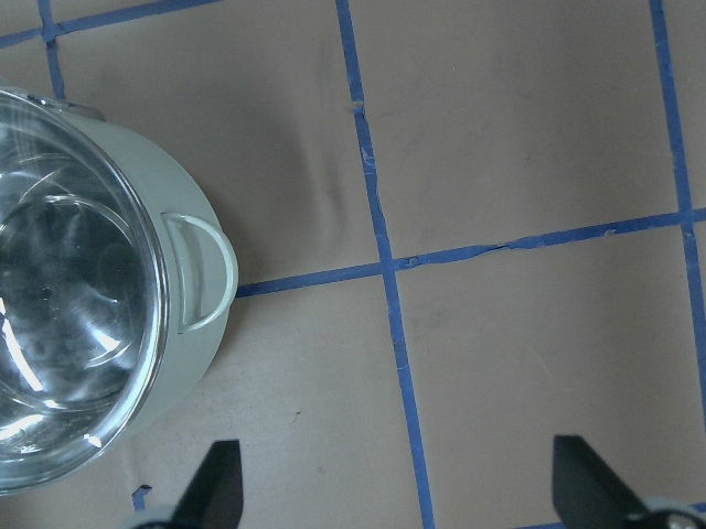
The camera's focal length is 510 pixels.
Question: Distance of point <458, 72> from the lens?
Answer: ~39.7 cm

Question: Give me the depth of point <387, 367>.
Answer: ~41.8 cm

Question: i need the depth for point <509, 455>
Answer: ~41.6 cm

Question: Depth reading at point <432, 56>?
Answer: ~39.8 cm

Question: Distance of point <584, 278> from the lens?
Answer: ~40.2 cm

